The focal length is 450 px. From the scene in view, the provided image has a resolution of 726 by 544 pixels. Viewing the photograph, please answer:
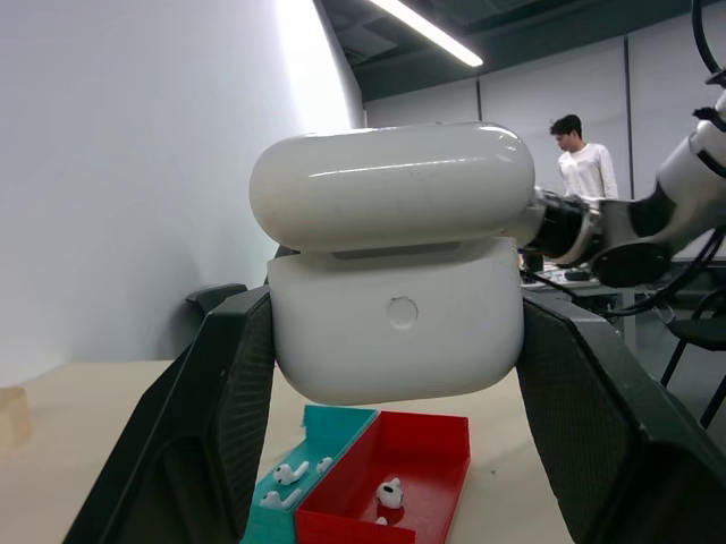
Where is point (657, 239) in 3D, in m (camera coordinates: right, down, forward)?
(0.249, -0.029, 0.366)

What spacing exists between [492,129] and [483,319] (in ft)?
0.12

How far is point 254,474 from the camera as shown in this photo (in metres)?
0.08

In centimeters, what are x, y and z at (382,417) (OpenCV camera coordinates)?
(2.1, 13.4, 41.4)

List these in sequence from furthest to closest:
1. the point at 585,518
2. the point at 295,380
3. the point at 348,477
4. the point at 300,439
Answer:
the point at 300,439 > the point at 348,477 > the point at 295,380 > the point at 585,518

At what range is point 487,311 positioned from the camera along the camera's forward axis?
3.36 inches

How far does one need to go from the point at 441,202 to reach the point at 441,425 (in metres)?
0.36

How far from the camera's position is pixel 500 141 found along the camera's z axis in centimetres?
7.8

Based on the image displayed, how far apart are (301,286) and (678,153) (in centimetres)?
38.3

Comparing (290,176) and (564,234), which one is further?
(564,234)

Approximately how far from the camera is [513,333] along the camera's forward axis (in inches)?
3.44

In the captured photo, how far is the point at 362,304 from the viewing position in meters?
0.09

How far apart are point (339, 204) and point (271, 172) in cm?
1.3

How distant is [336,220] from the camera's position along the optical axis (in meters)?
0.08

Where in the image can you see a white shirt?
[587,170]

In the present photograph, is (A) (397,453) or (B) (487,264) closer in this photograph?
(B) (487,264)

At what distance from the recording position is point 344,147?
0.256 feet

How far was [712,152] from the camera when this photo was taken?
0.32 metres
